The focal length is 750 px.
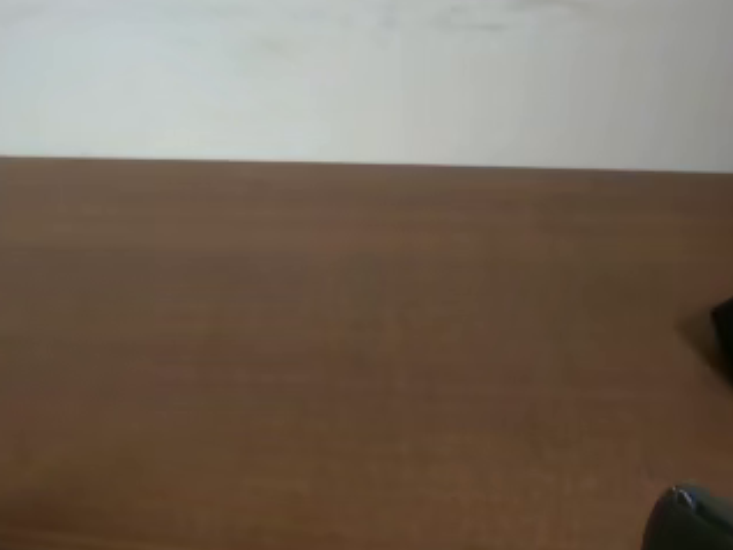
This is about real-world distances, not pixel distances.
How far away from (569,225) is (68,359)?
35.1cm

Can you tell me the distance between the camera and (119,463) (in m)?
0.336

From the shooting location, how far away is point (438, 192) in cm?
58.9

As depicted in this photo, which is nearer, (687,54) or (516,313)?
(516,313)

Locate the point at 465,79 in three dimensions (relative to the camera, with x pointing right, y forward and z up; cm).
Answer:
(7.7, 59.8, 15.5)

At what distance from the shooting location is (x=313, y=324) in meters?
0.434

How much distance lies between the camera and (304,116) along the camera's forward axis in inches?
24.14

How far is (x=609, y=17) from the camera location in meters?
0.573

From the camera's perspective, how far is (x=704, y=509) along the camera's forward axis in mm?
89

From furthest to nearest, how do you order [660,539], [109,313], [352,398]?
[109,313] → [352,398] → [660,539]

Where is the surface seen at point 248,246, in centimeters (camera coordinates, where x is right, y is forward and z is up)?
(-8.2, 50.9, 2.0)

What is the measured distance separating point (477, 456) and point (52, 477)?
0.191 m

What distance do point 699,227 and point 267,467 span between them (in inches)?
14.64

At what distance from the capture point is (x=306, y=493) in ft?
1.071

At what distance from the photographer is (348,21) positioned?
57.5 centimetres

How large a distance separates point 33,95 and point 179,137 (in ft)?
0.417

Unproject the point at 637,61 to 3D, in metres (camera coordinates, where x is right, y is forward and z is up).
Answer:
(0.206, 0.590, 0.165)

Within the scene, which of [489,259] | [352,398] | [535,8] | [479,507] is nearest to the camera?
[479,507]

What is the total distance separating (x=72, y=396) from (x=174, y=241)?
165 millimetres

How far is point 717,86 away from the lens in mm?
599

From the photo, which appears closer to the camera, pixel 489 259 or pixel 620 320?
pixel 620 320

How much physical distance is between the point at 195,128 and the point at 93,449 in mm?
344

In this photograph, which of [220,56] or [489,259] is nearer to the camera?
[489,259]
